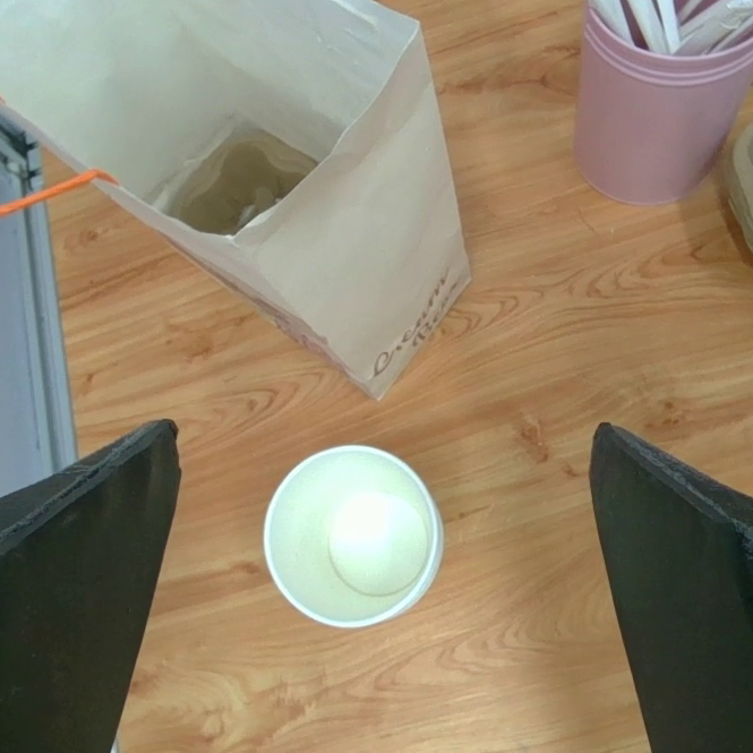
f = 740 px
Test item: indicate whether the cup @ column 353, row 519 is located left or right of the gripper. Left
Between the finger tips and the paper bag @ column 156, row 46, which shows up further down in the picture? The finger tips
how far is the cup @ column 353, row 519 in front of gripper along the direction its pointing 5.2in
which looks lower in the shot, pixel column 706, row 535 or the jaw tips Pixel column 706, row 535
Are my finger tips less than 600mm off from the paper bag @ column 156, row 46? Yes
